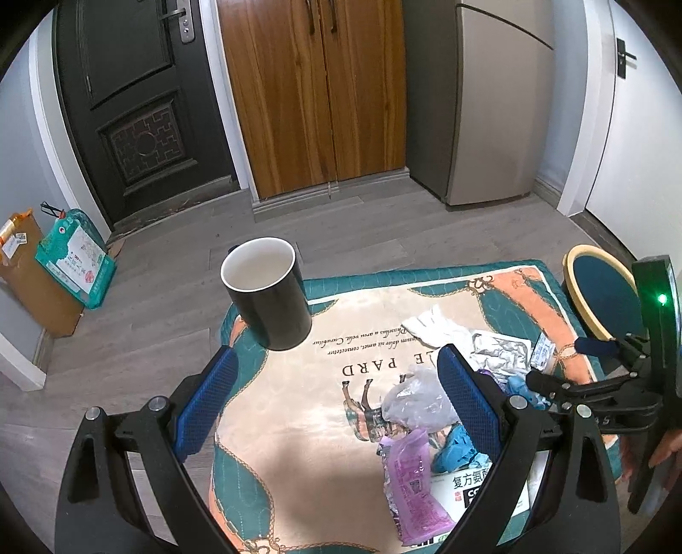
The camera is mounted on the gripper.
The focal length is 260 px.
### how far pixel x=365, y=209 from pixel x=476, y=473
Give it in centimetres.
88.5

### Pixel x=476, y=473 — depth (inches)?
6.8

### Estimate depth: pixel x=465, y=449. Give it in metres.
0.184

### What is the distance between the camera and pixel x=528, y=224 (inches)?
32.6

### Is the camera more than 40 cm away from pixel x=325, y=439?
No

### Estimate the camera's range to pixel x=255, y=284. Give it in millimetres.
269

